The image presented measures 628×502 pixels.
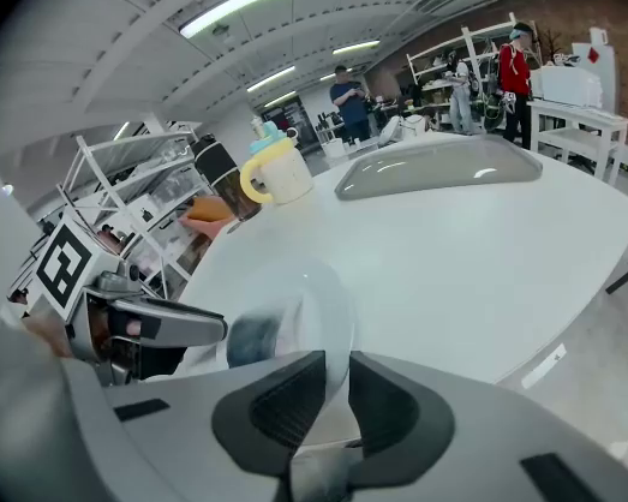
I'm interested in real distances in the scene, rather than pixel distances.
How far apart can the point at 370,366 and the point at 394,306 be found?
66 millimetres

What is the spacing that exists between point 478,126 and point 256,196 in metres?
3.60

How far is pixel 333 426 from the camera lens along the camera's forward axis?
3.37 inches

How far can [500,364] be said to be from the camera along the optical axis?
6.3 centimetres

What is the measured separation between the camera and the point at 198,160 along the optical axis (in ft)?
1.40

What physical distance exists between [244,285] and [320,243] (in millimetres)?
127

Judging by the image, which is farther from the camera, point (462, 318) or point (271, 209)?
point (271, 209)

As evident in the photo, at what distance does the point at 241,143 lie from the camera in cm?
409.9

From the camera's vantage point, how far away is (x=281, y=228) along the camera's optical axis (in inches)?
13.90

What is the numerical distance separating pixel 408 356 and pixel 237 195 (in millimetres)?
523

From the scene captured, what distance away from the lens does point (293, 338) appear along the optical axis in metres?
0.14

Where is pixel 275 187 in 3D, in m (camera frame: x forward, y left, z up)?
(0.437, 0.095, 0.153)

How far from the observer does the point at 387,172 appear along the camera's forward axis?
32.7 cm

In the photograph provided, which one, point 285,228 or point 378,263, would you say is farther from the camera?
point 285,228

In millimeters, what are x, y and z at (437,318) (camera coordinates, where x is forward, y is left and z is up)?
(106, -88, -48)

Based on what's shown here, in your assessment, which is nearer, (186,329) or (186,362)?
(186,329)

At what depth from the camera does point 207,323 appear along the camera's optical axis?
0.15 metres

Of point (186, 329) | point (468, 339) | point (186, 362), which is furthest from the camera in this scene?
point (186, 362)

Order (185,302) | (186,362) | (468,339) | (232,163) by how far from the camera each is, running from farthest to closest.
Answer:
1. (232,163)
2. (185,302)
3. (186,362)
4. (468,339)

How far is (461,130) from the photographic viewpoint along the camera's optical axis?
2.17 metres

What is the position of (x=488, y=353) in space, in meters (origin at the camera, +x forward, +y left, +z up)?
(0.071, -0.107, -0.063)

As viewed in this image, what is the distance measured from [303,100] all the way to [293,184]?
4.96m

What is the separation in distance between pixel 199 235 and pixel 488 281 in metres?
2.23
